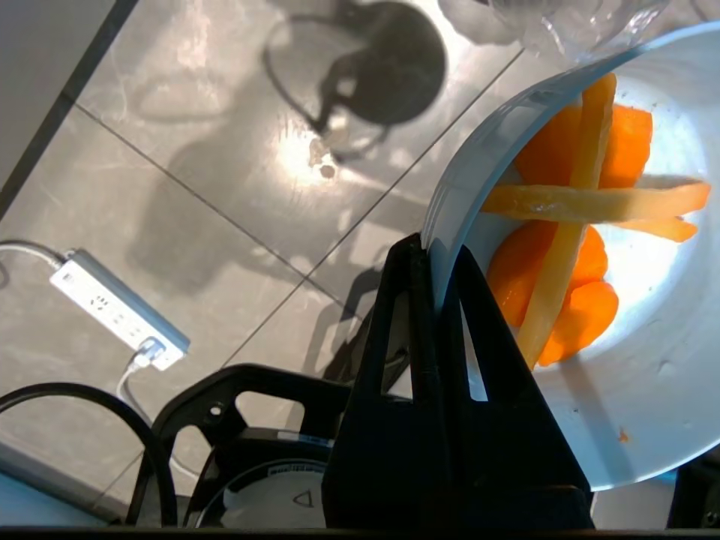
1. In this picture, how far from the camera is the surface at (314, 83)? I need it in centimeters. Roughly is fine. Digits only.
61
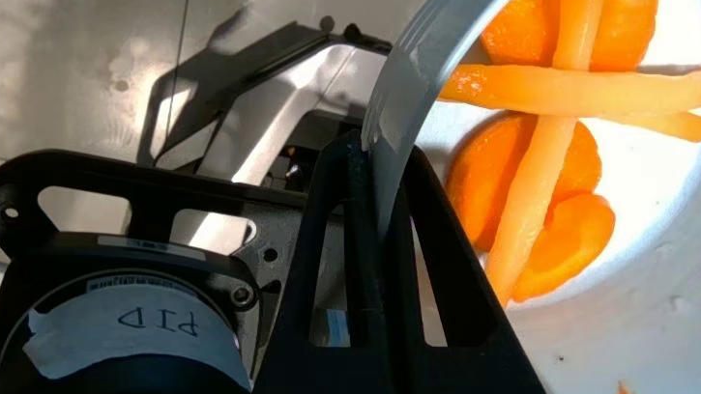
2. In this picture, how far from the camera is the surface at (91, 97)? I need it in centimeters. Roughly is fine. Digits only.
94
